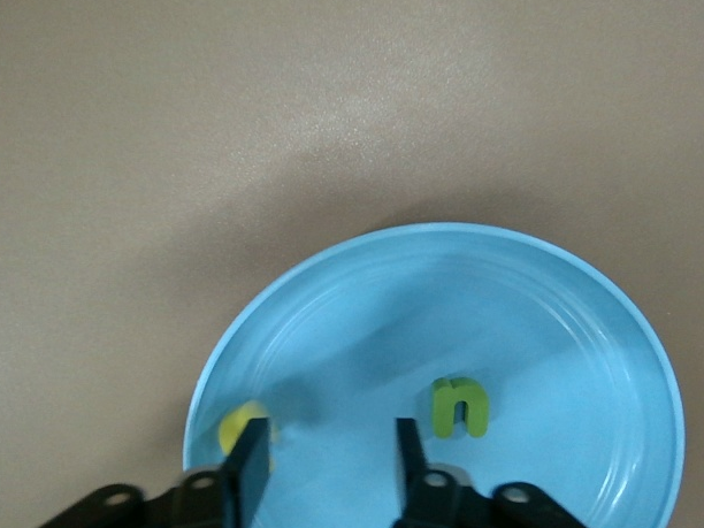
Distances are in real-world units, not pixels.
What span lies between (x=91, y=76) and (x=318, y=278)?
0.12m

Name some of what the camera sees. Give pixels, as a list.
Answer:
- yellow letter (239, 427)

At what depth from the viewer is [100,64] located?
0.558ft

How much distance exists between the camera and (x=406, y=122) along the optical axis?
0.17 metres

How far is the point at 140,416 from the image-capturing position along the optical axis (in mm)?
193

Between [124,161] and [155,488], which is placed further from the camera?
[155,488]

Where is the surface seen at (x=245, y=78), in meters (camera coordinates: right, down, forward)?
(-0.041, -0.071, 0.171)

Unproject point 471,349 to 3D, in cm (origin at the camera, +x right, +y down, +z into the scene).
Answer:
(4.9, 3.5, 18.3)

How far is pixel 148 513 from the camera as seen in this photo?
10.9cm

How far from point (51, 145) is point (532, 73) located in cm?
18.9

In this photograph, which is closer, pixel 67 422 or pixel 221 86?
pixel 221 86

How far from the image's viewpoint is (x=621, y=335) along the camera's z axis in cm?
16.9

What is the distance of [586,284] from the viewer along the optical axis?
0.16 meters

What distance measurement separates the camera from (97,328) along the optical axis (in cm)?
18.7

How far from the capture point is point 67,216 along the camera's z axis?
179 mm

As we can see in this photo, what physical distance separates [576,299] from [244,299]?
132mm

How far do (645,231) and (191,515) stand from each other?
0.19 meters
